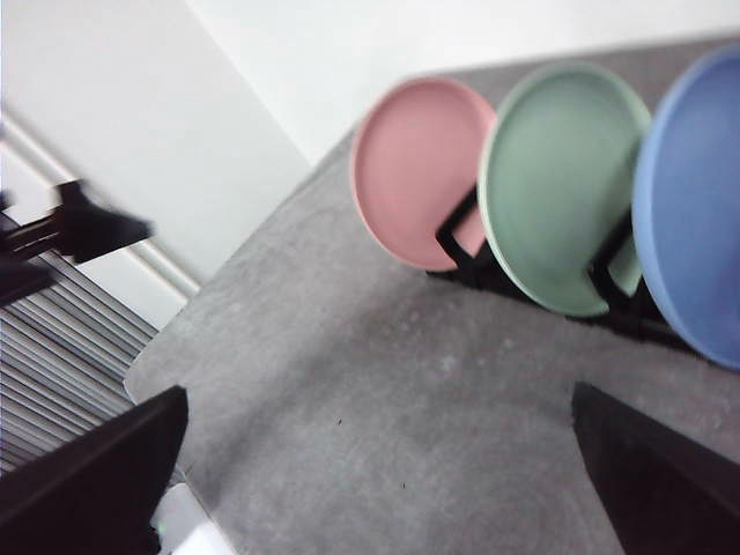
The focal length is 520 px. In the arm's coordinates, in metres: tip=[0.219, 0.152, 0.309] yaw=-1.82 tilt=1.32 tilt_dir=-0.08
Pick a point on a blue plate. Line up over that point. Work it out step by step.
Blue plate: at (687, 179)
Going straight down, the gripper lands: below the picture
Gap right in the picture: about 0.131 m
Gap up in the picture: about 0.215 m
Picture right, in the arm's axes = (cos(yaw), sin(yaw)) = (cos(-1.82), sin(-1.82)) = (-0.247, -0.969)
Picture up, in the arm's axes = (-sin(yaw), cos(yaw)) = (0.969, -0.247)
Move = gap right * picture right + gap up * picture up = 0.131 * (-0.247, -0.969) + 0.215 * (0.969, -0.247) = (0.176, -0.180) m
Target = tip + move = (0.219, 0.152) + (0.176, -0.180) = (0.395, -0.028) m
Distance to move = sqrt(0.176^2 + (-0.180)^2) = 0.252 m
Lined up to begin with (within 0.02 m)? 0.252 >= 0.02, so no
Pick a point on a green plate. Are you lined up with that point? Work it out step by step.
Green plate: at (559, 156)
Going straight down, the gripper lands: below the picture
Gap right in the picture: about 0.076 m
Gap up in the picture: about 0.311 m
Picture right, in the arm's axes = (cos(yaw), sin(yaw)) = (cos(-1.82), sin(-1.82)) = (-0.247, -0.969)
Picture up, in the arm's axes = (-sin(yaw), cos(yaw)) = (0.969, -0.247)
Move = gap right * picture right + gap up * picture up = 0.076 * (-0.247, -0.969) + 0.311 * (0.969, -0.247) = (0.283, -0.150) m
Target = tip + move = (0.219, 0.152) + (0.283, -0.150) = (0.502, 0.002) m
Distance to move = sqrt(0.283^2 + (-0.150)^2) = 0.320 m
Lined up (within 0.02 m)? 0.320 >= 0.02, so no
